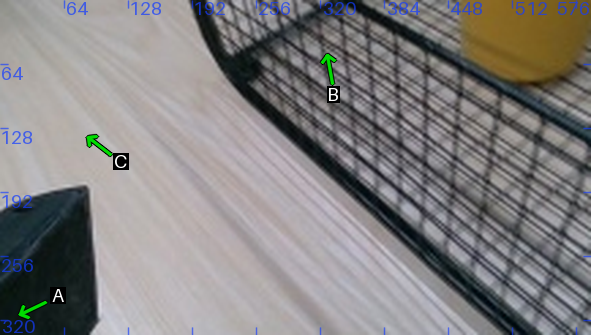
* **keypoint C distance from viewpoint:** 32 cm.
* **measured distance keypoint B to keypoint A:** 28 cm.
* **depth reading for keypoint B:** 33 cm.
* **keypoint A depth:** 7 cm.
